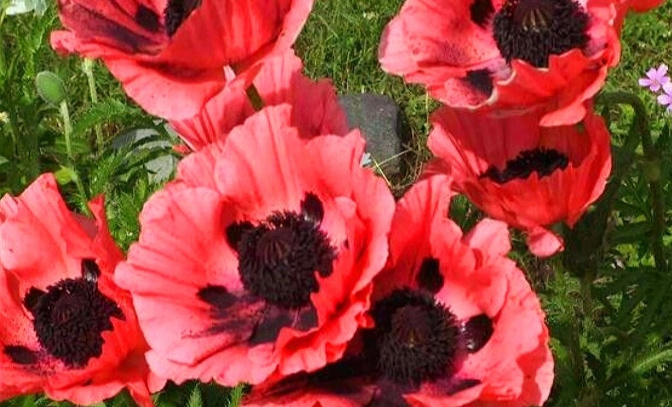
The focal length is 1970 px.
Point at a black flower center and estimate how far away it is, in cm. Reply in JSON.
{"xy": [284, 255], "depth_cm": 87.6}
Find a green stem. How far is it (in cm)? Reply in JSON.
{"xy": [652, 160], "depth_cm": 107.4}
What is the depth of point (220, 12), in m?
0.881
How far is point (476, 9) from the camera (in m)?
1.019
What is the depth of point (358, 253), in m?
0.854
